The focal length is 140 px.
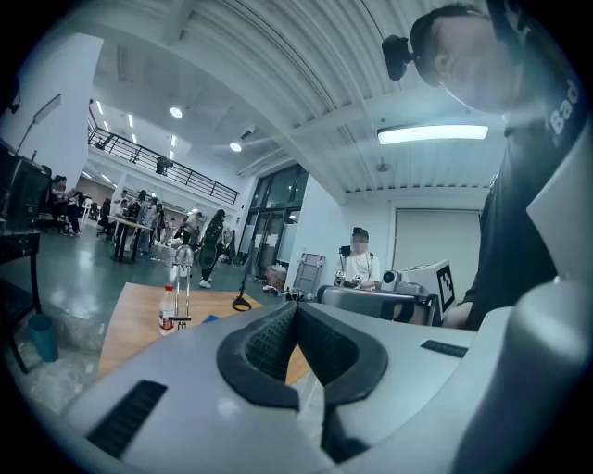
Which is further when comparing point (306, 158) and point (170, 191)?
point (170, 191)

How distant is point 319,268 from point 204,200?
17.275 feet

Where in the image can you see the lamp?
[183,273]

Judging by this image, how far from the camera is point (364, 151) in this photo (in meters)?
1.756

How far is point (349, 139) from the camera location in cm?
161.5

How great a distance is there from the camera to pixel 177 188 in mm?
4203

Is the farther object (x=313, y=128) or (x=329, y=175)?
(x=329, y=175)

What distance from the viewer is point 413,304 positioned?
0.118 m

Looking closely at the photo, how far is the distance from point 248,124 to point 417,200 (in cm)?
489.4

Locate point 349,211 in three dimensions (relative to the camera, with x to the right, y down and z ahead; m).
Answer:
(1.167, -0.539, 2.981)

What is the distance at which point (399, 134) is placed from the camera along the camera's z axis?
3.332 feet

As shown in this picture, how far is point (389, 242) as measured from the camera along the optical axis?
2.379m

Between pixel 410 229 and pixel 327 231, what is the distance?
1.741 metres

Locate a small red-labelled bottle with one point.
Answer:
[168,310]

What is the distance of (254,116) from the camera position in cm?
128.9

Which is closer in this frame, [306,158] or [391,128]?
[391,128]

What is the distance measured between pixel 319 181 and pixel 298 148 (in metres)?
0.834

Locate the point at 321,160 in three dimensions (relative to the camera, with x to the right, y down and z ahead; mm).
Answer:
(410, -1250, 2143)

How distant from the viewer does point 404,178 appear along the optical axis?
6.694ft
